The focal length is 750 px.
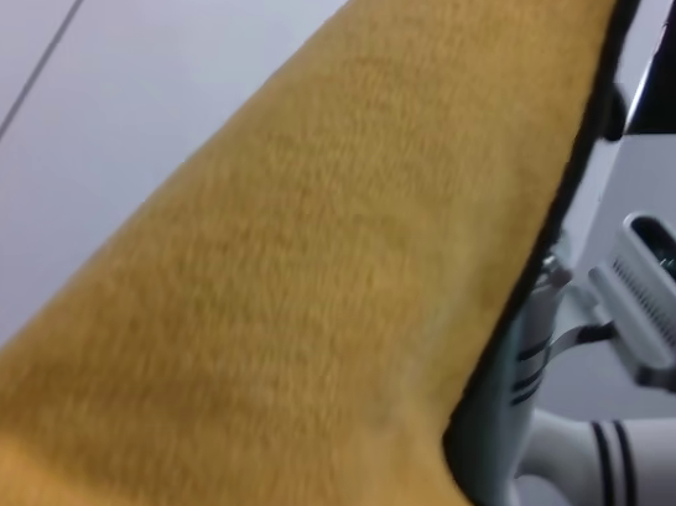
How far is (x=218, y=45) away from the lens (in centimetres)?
76.5

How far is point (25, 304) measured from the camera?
62.5 centimetres

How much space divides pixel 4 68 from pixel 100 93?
100 millimetres

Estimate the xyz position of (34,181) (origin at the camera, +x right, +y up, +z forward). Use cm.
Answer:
(-23.9, 5.7, 59.9)

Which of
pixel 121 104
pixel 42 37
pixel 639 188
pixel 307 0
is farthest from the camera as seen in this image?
pixel 639 188

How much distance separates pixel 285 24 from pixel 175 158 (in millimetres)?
228

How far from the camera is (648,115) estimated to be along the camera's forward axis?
4.959 m

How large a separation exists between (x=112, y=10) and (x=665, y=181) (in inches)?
47.39

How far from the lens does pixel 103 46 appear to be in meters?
0.627

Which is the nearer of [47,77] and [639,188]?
[47,77]

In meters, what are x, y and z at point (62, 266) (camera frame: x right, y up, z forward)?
(-0.237, -0.012, 0.653)

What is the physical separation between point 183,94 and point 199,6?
0.273 feet

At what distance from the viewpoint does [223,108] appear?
804 mm

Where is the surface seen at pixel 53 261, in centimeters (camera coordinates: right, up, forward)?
(-24.0, -0.7, 64.2)

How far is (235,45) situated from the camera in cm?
79.4

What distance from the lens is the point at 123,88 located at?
2.166 ft

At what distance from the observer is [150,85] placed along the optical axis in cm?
69.1

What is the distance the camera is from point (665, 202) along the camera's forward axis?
1473 mm

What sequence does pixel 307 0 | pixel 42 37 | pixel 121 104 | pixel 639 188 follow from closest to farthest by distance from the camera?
pixel 42 37, pixel 121 104, pixel 307 0, pixel 639 188

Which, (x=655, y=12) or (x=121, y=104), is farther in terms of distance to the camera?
(x=655, y=12)

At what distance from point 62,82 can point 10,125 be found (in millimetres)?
58

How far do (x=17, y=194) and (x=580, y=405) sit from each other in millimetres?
1062
